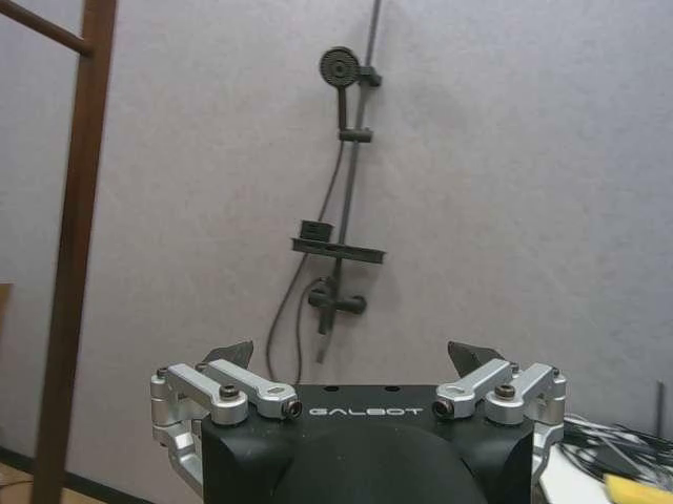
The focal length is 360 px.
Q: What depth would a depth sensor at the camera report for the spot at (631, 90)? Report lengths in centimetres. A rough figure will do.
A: 96
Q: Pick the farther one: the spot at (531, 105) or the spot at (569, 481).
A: spot at (531, 105)
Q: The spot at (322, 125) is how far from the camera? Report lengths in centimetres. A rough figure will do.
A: 118
